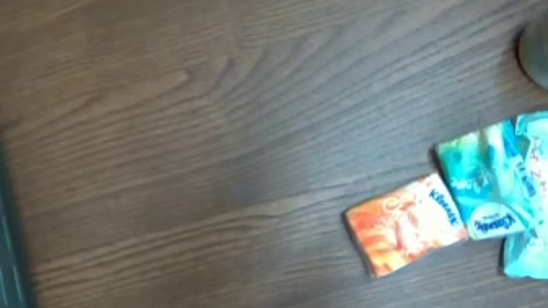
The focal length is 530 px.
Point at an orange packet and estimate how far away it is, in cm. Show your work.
Location: (406, 222)
Edges: (359, 245), (454, 203)
Span in pixels = sqrt((454 - 359)^2 + (245 - 203)^2) = 104 px
Real span: about 7.4 cm
Depth = focal length * real span / span in pixels = 530 * 7.4 / 104 = 37.7 cm
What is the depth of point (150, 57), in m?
0.445
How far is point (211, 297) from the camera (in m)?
0.407
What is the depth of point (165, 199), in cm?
42.3
